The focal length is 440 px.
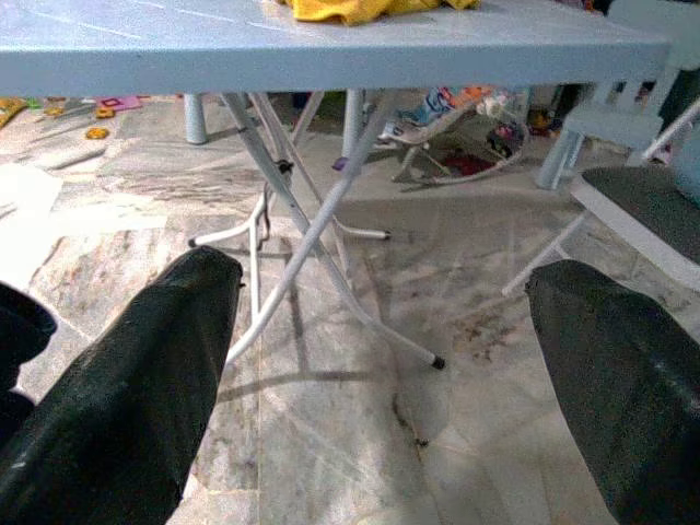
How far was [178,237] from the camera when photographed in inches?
51.38

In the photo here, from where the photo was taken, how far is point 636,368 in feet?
0.219

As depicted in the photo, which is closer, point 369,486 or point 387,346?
point 369,486

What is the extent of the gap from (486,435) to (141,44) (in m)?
0.872

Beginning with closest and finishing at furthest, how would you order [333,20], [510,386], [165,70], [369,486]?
[165,70] < [333,20] < [369,486] < [510,386]

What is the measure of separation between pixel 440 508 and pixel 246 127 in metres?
0.728

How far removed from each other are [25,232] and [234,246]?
61.4 cm

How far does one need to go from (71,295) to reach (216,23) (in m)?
0.911

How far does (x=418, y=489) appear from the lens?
2.690ft

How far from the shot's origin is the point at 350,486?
81.6 cm

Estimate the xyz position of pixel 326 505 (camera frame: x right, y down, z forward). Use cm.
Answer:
(-3.7, 43.5, 79.1)

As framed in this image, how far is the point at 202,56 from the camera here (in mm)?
396

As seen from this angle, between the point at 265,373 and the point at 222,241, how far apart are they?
0.456 meters

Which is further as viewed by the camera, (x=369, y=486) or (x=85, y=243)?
(x=85, y=243)

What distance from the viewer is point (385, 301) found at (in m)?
1.164

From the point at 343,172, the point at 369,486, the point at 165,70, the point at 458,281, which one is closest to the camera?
the point at 165,70

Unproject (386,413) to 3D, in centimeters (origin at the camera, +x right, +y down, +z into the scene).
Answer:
(8.0, 31.8, 92.1)

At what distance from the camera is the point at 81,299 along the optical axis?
1.106m

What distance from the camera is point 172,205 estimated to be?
1432mm

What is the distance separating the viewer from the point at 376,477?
83.0cm

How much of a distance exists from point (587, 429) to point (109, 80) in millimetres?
444

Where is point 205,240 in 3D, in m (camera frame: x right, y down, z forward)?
(-0.394, -0.053, 1.238)

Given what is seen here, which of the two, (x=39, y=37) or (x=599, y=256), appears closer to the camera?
(x=39, y=37)
